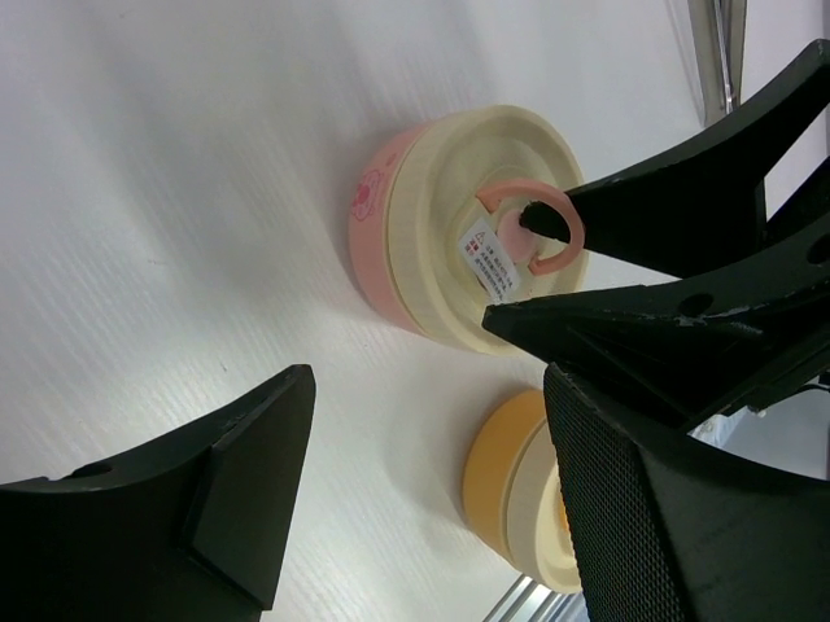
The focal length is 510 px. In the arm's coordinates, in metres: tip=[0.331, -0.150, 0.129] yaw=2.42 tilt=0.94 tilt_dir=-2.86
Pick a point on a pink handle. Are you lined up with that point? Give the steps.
Pink handle: pixel (532, 188)
Spot straight below the gripper: (285, 330)
Gap right in the image ≈ 0.083 m
Gap up in the image ≈ 0.063 m
Image right, in the arm's axes = (cos(yaw), sin(yaw)) = (cos(2.42), sin(2.42)) = (-0.751, 0.661)
Image up, in the arm's axes = (-sin(yaw), cos(yaw)) = (-0.661, -0.751)
Move = gap right * image right + gap up * image up = 0.083 * (-0.751, 0.661) + 0.063 * (-0.661, -0.751) = (-0.104, 0.008) m
Target = tip + move = (0.331, -0.150) + (-0.104, 0.008) = (0.227, -0.142) m
Distance to move = sqrt((-0.104)^2 + 0.008^2) = 0.104 m
Lined up (within 0.02 m)? 0.104 >= 0.02, so no
